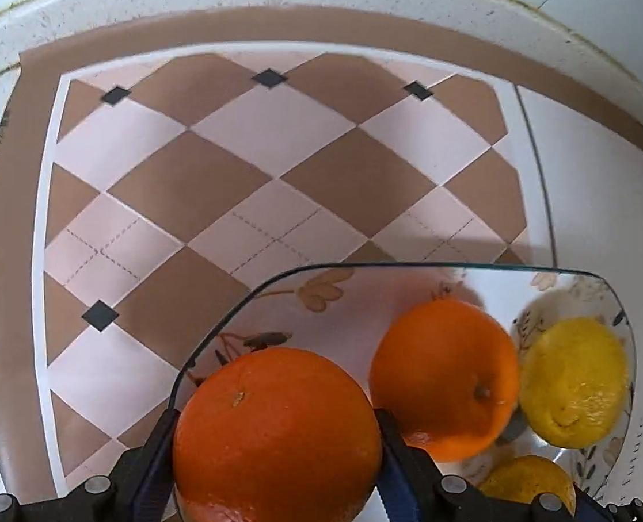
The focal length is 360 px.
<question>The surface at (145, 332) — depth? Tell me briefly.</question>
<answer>Its depth is about 5.5 in.</answer>
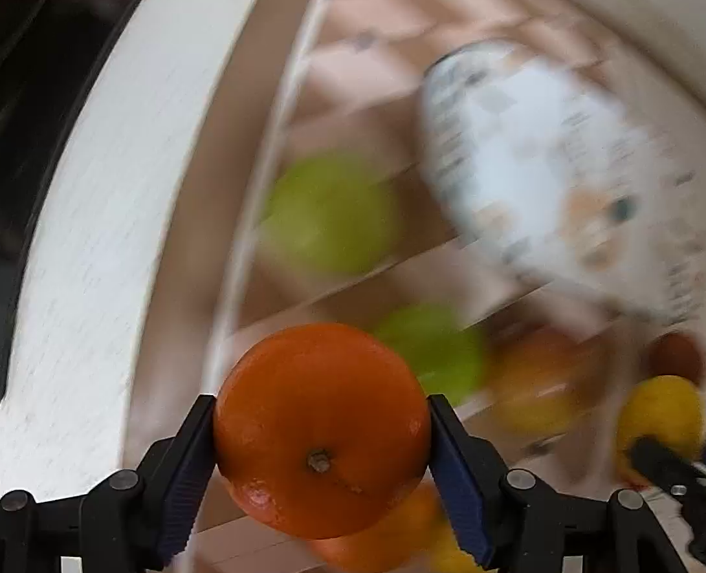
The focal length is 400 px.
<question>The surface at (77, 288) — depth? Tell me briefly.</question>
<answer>Its depth is about 6.8 in.</answer>
